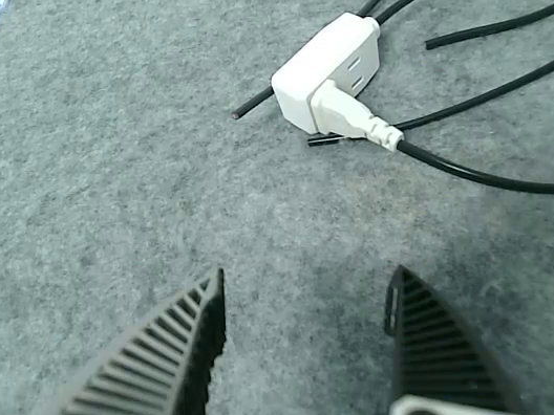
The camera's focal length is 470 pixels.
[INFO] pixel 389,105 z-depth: 7.4 inches
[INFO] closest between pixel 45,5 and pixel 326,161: pixel 326,161
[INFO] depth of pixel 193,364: 3.7 inches
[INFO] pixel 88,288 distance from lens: 7.4 inches
